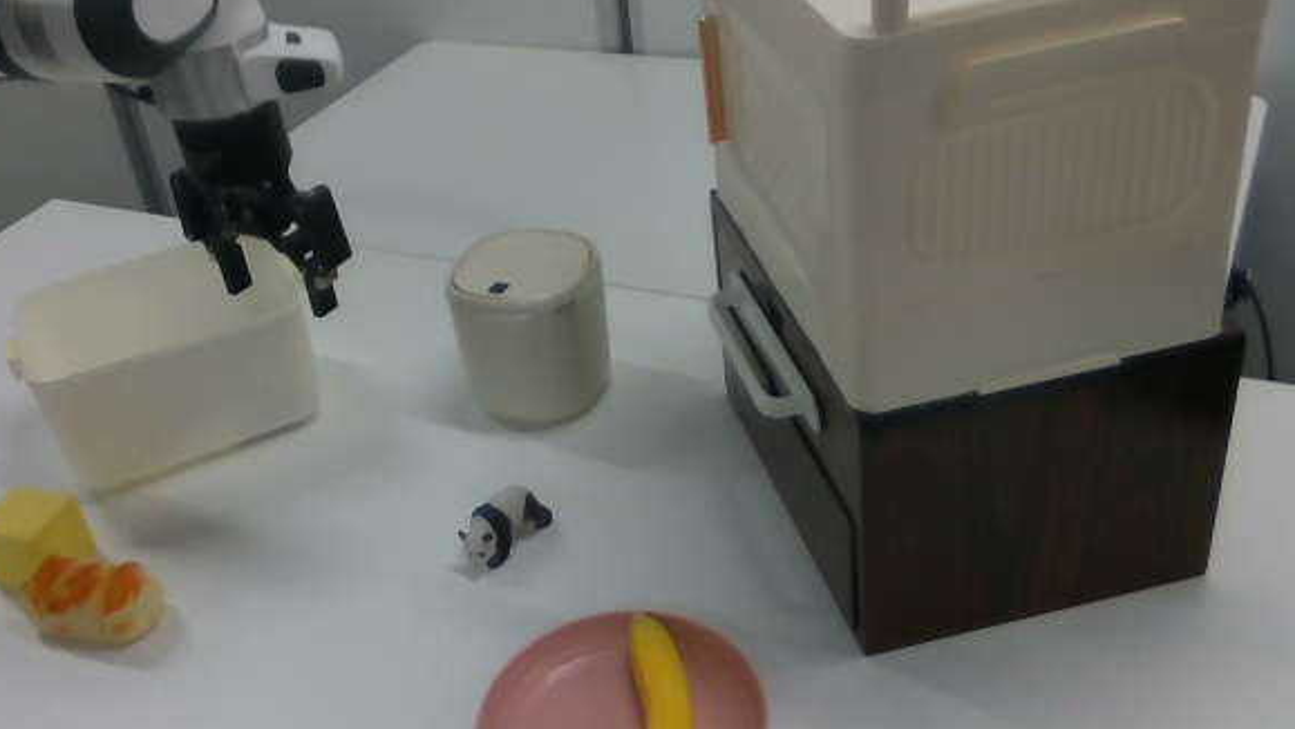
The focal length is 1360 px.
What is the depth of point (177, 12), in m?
0.827
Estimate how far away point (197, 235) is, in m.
1.044
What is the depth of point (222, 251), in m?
1.045
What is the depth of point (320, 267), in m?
0.975
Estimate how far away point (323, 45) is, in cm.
93.4
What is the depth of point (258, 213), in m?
0.979
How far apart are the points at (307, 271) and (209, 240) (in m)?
0.102
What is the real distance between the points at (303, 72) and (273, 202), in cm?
9.9
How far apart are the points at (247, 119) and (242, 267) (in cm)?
16.0
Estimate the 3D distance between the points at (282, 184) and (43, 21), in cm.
21.6
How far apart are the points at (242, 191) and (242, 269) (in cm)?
9.9
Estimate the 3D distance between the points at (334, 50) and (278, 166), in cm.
9.3
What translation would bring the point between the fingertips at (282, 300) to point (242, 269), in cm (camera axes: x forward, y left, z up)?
1.8, 3.5, 2.5
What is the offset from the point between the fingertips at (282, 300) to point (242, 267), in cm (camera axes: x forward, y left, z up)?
1.7, 3.5, 2.7
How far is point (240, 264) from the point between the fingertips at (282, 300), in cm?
4.9
